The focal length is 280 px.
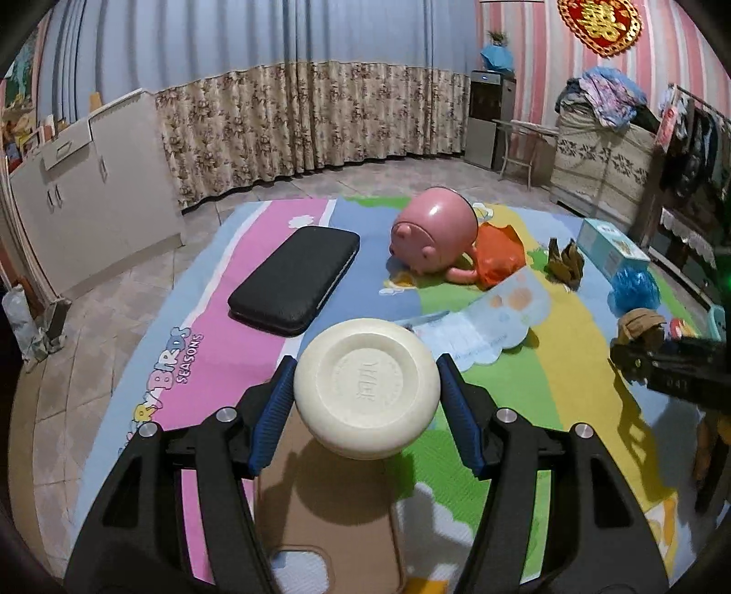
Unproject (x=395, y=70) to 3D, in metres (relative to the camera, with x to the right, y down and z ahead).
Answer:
(0.262, -1.927, 1.907)

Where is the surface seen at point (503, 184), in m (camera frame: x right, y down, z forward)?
(1.164, -0.896, 2.065)

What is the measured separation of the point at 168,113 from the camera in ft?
4.077

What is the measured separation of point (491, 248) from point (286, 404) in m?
0.266

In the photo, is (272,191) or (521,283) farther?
(272,191)

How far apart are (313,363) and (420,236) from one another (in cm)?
17.9

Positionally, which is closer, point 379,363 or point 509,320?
point 379,363

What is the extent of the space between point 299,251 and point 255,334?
0.351 ft

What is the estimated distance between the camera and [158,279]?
108.2cm

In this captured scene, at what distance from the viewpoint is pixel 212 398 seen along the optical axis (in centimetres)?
16.4

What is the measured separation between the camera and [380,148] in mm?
2359

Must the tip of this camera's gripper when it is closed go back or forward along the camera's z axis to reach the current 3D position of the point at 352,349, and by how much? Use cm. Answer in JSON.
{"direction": "back", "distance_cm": 2.5}

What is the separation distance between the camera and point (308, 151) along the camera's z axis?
6.650 feet

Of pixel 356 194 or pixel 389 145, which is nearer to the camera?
pixel 356 194

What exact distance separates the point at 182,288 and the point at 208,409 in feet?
0.541

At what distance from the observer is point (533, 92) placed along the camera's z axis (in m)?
1.822

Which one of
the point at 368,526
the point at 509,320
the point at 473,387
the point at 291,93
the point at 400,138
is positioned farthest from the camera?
the point at 400,138

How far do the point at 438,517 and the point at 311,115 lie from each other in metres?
2.345

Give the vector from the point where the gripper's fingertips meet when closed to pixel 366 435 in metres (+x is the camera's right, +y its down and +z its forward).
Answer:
(0.000, 0.014, -0.044)

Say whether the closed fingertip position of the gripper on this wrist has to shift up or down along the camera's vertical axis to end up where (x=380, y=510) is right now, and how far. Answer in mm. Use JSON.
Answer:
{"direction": "down", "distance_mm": 82}

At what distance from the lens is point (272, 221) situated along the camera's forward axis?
361 mm

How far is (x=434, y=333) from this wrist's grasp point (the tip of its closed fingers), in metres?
0.094

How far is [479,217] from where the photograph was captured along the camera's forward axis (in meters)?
0.374

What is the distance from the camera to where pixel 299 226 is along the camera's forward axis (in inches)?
13.95

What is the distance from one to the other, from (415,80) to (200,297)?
270.2cm

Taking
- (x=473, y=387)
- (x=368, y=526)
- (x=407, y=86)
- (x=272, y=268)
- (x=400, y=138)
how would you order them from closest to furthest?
(x=473, y=387), (x=368, y=526), (x=272, y=268), (x=407, y=86), (x=400, y=138)

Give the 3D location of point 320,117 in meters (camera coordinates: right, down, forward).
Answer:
(-0.356, -1.361, 1.901)
